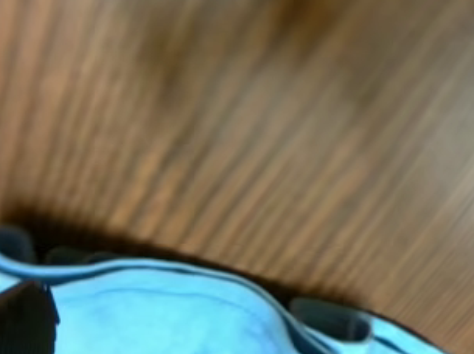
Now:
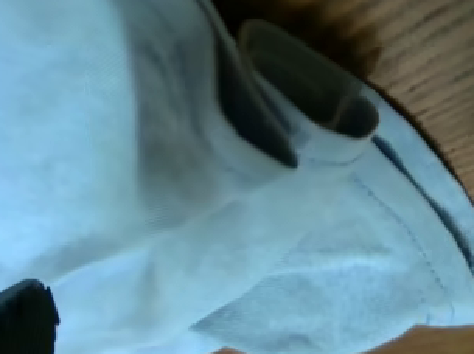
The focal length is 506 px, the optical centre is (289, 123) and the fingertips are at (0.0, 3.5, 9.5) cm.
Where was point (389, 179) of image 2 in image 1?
out of view
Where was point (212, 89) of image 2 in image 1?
[288, 341]
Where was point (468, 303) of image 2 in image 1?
out of view
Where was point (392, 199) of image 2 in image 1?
out of view
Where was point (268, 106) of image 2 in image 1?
[315, 341]
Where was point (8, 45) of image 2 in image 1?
[170, 352]
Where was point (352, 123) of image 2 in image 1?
[359, 334]
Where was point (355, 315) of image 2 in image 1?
out of view
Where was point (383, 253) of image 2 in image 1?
out of view
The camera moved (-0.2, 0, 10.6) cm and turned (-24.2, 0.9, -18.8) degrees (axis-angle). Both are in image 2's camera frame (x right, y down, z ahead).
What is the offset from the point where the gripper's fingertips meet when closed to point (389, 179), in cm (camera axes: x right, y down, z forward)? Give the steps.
In image 1: out of view, so can't triangulate
Depth ≈ 11.8 cm
Right of the camera = (x - centre x) · depth / focal length = (389 - 289) · 11.8 / 506 = 2.3 cm
Down from the camera = (y - centre y) · depth / focal length = (179 - 123) · 11.8 / 506 = 1.3 cm
Offset = (right, down, depth) - fingertips = (2.3, 1.3, 11.8) - (0.0, 3.5, 9.5) = (2.3, -2.2, 2.3) cm
Between the fingers? no
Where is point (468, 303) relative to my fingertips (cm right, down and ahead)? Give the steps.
In image 1: out of view, so can't triangulate
Depth ≈ 14.3 cm
Right of the camera = (x - centre x) · depth / focal length = (468 - 289) · 14.3 / 506 = 5.1 cm
Down from the camera = (y - centre y) · depth / focal length = (303 - 123) · 14.3 / 506 = 5.1 cm
Offset = (right, down, depth) - fingertips = (5.1, 5.1, 14.3) - (0.0, 3.5, 9.5) = (5.1, 1.6, 4.8) cm
Between the fingers? no
